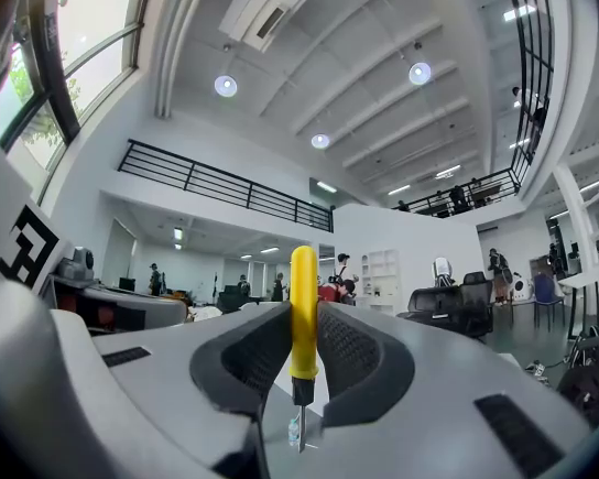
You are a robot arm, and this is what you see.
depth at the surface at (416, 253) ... 3.27 meters
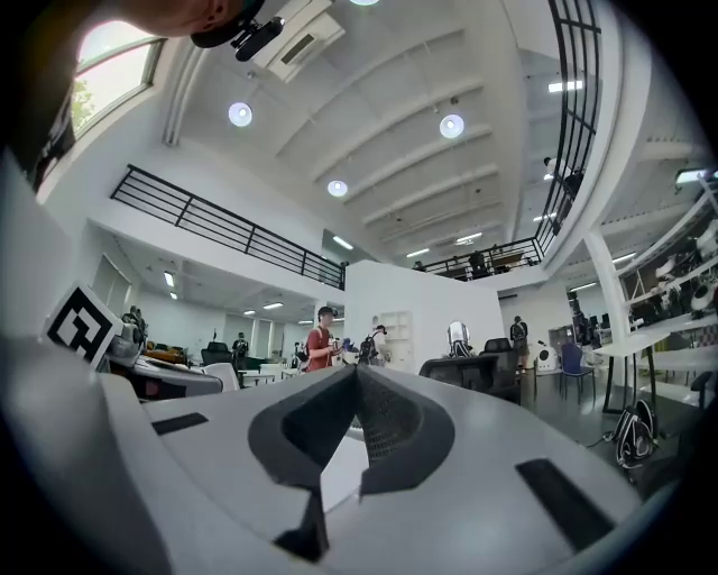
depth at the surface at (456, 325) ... 3.04 meters
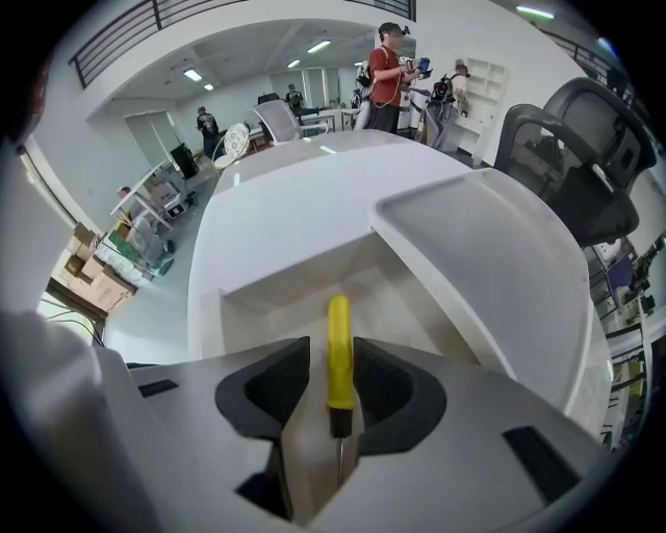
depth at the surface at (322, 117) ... 2.21 meters
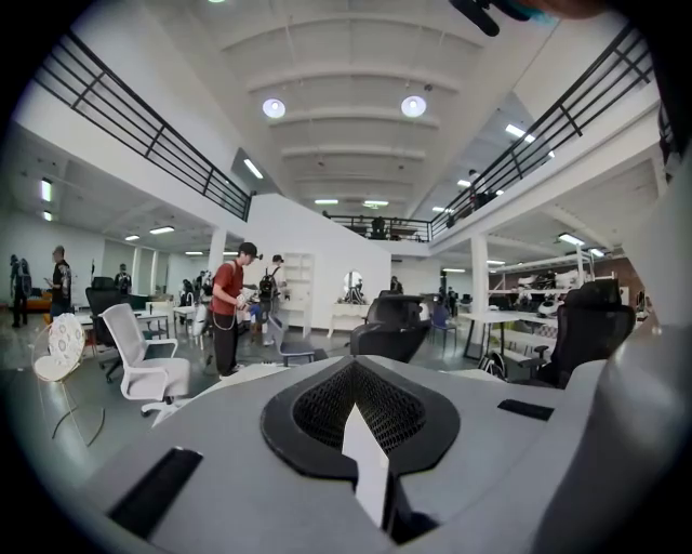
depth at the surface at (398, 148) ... 4.65 meters
